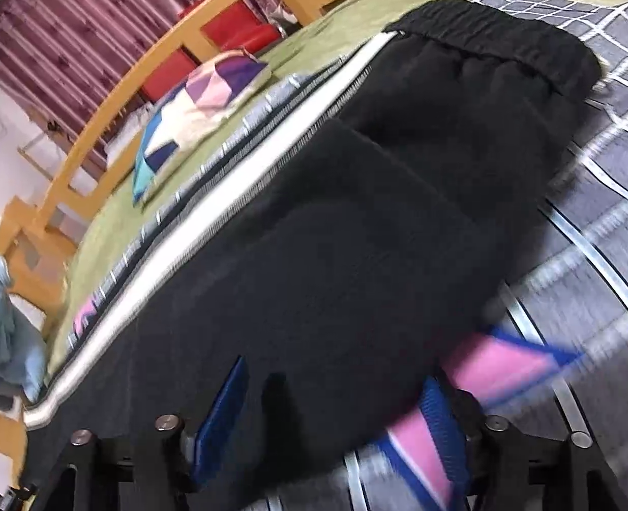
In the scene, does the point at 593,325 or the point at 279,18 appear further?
the point at 279,18

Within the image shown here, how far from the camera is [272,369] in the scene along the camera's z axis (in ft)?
0.401

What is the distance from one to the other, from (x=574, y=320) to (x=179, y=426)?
0.429ft

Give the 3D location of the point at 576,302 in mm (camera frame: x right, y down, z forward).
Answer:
(95, 15, 84)

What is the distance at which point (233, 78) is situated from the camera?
487 mm

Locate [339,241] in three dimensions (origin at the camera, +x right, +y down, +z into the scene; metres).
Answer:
(0.011, -0.006, 0.138)

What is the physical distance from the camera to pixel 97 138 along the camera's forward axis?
74.2 centimetres

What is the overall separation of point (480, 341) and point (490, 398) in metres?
0.022

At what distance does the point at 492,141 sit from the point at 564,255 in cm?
5.5

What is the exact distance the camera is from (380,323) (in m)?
0.108

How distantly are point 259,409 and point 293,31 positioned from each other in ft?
5.536

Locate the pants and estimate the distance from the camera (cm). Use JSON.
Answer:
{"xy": [377, 239], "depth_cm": 12.6}

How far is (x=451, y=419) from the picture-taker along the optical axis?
0.070m

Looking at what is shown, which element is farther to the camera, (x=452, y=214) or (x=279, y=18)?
(x=279, y=18)

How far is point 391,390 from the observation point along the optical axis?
101 millimetres

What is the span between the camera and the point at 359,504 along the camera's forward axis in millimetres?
89

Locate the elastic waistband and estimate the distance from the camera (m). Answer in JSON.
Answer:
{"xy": [504, 40], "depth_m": 0.111}

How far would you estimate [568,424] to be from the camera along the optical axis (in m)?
0.064

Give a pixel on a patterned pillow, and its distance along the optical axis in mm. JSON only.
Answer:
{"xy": [193, 107], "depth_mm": 504}
